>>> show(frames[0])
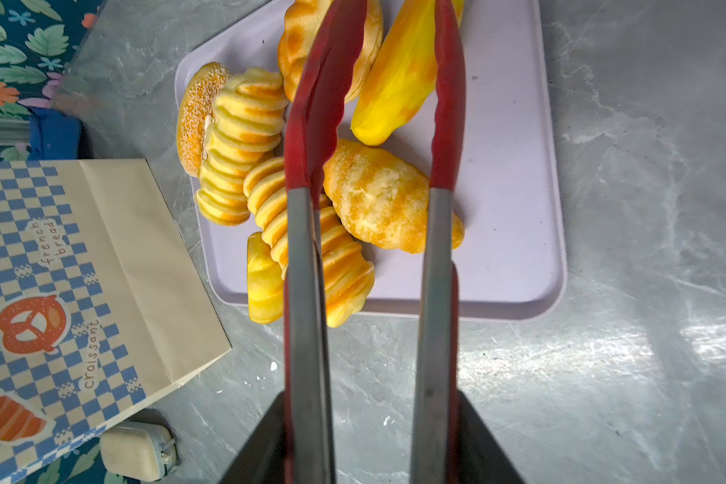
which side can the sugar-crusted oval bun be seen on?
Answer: left
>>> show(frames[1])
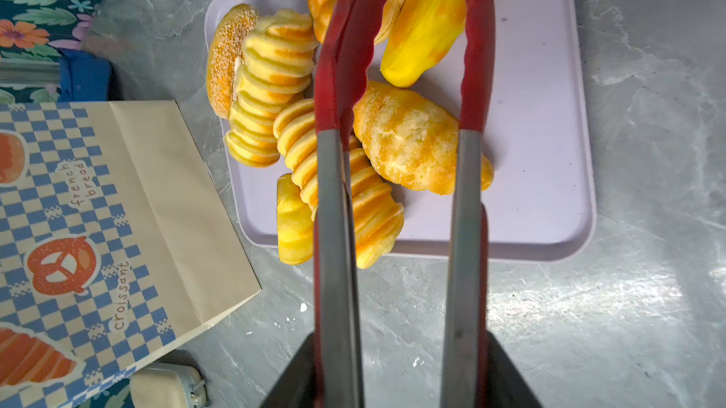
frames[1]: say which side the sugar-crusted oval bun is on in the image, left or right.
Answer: left
